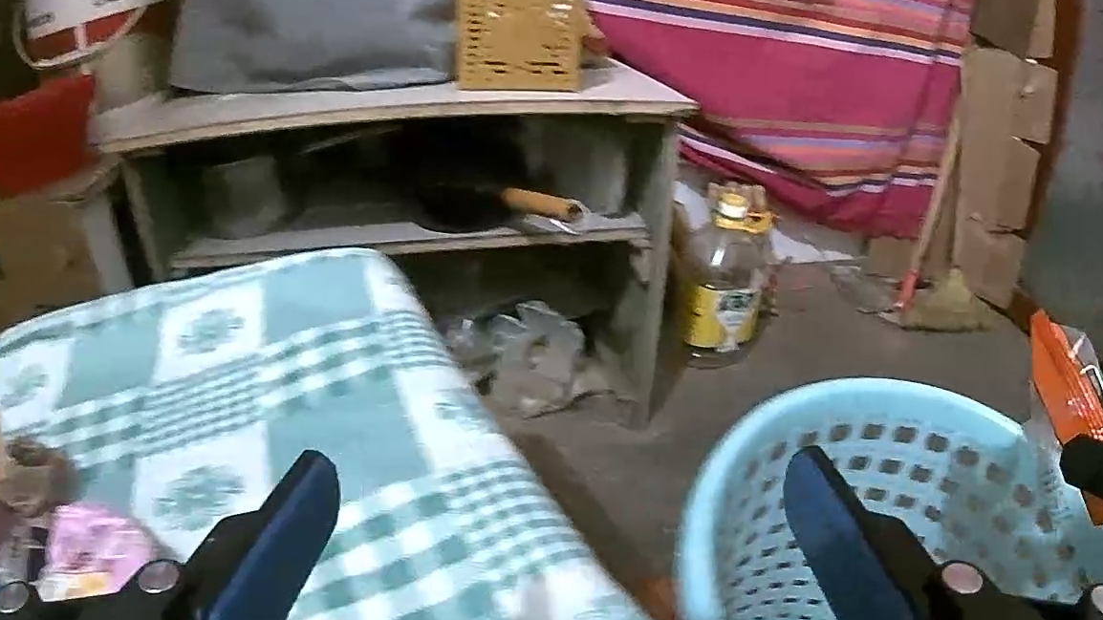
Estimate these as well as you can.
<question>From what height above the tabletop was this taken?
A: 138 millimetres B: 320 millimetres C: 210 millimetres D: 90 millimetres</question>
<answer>C</answer>
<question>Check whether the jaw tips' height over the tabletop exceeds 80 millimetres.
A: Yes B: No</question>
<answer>A</answer>
